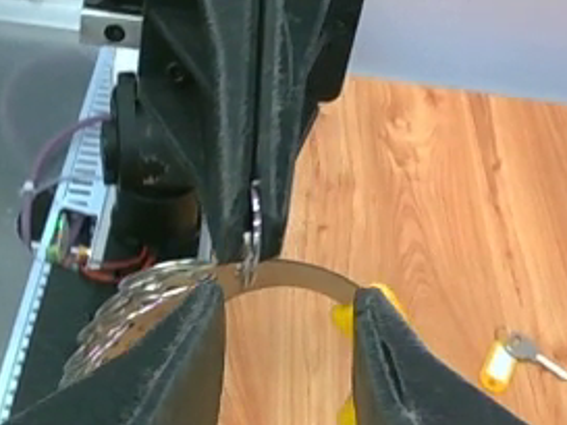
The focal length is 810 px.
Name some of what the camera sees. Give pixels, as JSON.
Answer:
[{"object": "keyring", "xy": [298, 274]}]

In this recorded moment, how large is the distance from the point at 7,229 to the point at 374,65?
44.9 cm

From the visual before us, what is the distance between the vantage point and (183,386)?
99 mm

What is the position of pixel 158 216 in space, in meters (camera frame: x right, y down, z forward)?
(-0.090, 0.003, 0.594)

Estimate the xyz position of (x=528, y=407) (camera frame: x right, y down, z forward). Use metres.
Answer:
(0.180, 0.143, 0.585)

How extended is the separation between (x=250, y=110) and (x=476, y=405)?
0.344 ft

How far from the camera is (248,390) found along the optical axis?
0.56 m

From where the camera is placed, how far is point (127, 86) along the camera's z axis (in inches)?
20.58

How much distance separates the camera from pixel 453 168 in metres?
0.75

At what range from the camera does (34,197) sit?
0.65 meters

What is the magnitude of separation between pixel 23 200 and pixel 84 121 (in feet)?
0.32

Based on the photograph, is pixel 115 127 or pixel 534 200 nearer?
pixel 115 127

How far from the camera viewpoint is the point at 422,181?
73.6 centimetres

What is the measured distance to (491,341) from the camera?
24.46 inches

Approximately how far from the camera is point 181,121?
0.22 m

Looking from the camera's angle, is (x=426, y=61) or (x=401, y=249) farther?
(x=426, y=61)

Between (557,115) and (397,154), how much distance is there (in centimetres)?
20.4

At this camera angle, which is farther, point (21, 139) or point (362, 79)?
point (362, 79)
